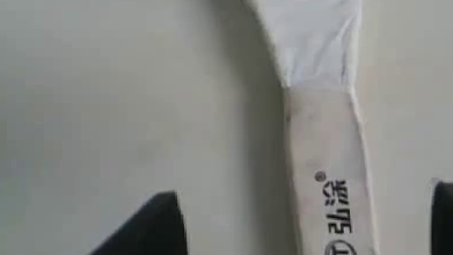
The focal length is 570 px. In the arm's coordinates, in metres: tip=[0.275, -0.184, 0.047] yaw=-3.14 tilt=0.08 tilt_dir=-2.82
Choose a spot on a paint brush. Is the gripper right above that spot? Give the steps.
Paint brush: pixel (322, 57)
Where the gripper would land: (294, 126)
Error right in the picture: about 0.008 m
Error up in the picture: about 0.020 m
Picture right, in the arm's axes = (cos(yaw), sin(yaw)) = (cos(-3.14), sin(-3.14)) = (-1.000, -0.002)
Picture up, in the arm's axes = (-sin(yaw), cos(yaw)) = (0.002, -1.000)
Move = error right * picture right + error up * picture up = 0.008 * (-1.000, -0.002) + 0.020 * (0.002, -1.000) = (-0.008, -0.020) m
Target = tip + move = (0.275, -0.184) + (-0.008, -0.020) = (0.267, -0.204) m
Distance to move = sqrt((-0.008)^2 + (-0.020)^2) = 0.022 m
Lined up (within 0.02 m)? 0.022 >= 0.02, so no
